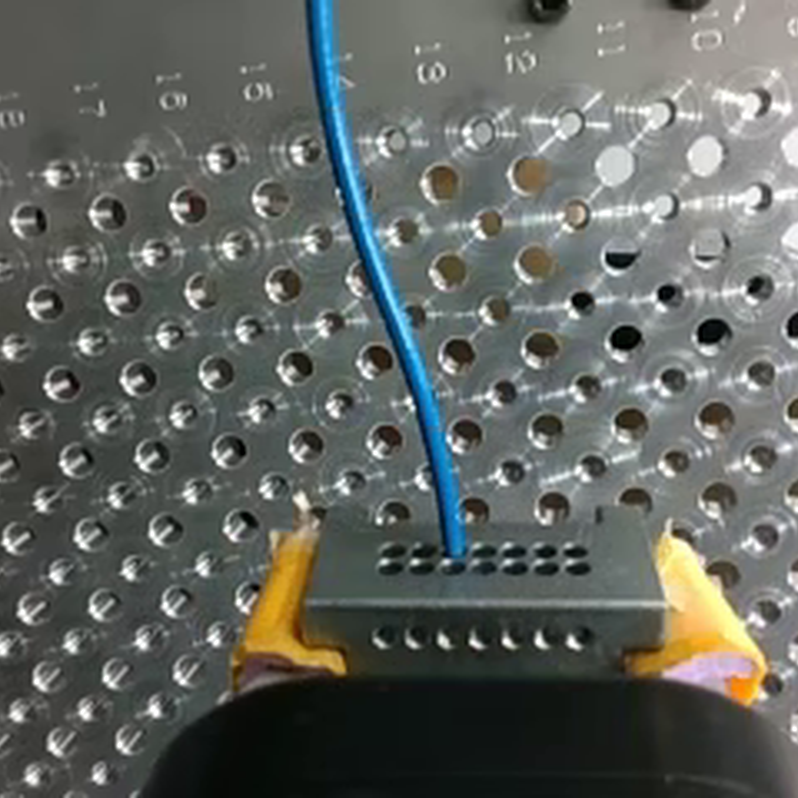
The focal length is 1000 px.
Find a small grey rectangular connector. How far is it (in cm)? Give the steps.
Location: (546, 606)
Edge pixels: (307, 596), (662, 592)
Apparent span = √((662 - 307)² + (596 - 592)²) = 355 px
Real span ≈ 3.9 cm
Depth = focal length × real span / apparent span = 1000 × 3.9 / 355 = 11.0 cm
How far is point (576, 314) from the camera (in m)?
0.23
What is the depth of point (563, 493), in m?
0.25
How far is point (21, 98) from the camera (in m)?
0.23
